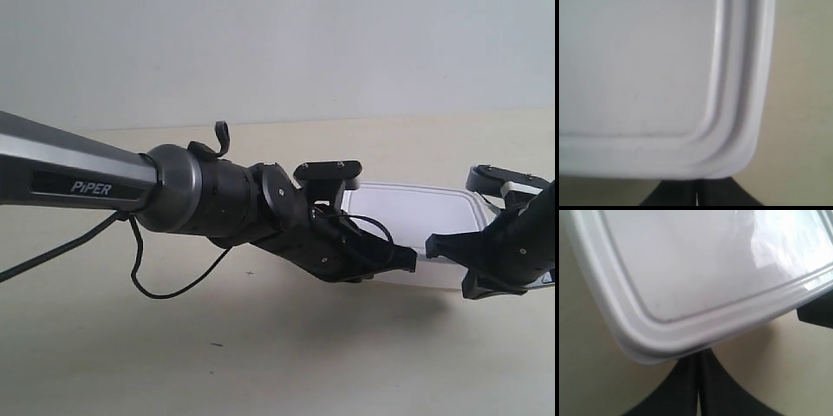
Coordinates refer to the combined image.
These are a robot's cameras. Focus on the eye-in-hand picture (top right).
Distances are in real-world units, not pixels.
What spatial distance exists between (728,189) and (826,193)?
93 millimetres

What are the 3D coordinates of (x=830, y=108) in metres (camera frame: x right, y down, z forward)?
(0.077, 0.003, 0.140)

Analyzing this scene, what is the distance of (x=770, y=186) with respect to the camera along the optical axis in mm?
145

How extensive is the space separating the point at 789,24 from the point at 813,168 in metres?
0.083

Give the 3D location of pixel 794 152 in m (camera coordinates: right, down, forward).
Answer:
(0.057, 0.028, 0.143)

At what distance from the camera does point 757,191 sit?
0.146m

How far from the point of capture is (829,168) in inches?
5.57

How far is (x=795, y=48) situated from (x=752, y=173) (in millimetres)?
77

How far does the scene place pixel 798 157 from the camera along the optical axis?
14.3cm

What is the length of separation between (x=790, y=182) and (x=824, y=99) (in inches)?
2.04

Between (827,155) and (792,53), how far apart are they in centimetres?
6.1

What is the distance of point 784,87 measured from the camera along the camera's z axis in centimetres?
14.3

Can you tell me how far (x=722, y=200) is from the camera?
0.072 m

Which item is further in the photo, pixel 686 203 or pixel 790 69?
pixel 790 69

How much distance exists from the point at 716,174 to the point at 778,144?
0.067 metres

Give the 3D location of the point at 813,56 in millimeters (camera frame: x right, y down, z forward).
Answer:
(67, -26, 138)

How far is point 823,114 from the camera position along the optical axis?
141 millimetres

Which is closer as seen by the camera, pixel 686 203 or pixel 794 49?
pixel 686 203

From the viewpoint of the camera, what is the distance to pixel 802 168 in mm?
143

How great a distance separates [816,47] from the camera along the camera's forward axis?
0.138 m

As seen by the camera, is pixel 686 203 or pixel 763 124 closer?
pixel 686 203
